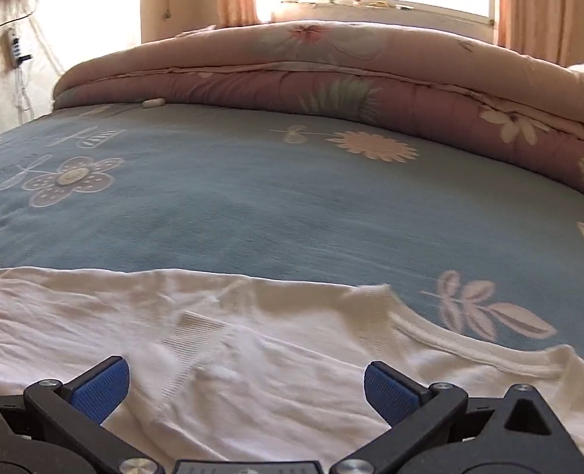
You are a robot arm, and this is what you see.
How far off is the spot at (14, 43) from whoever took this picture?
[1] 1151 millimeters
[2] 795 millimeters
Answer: 1
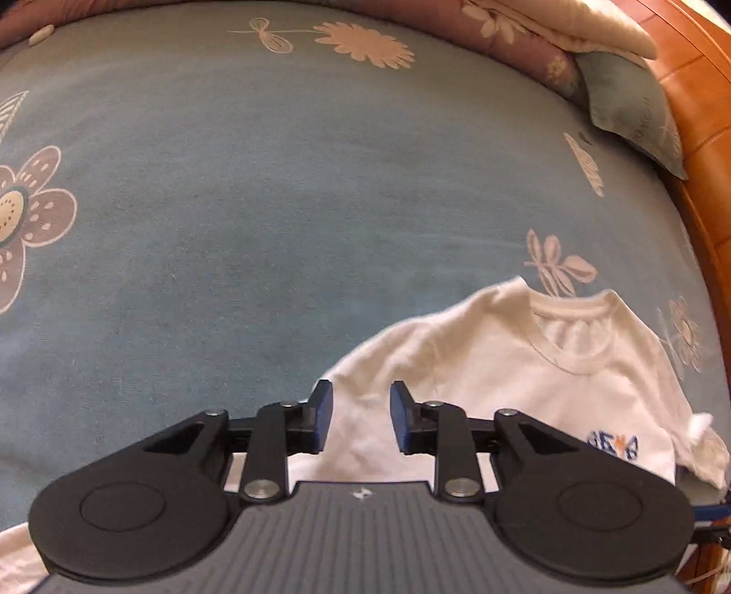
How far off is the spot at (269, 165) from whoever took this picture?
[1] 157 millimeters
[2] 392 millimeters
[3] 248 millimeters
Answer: 3
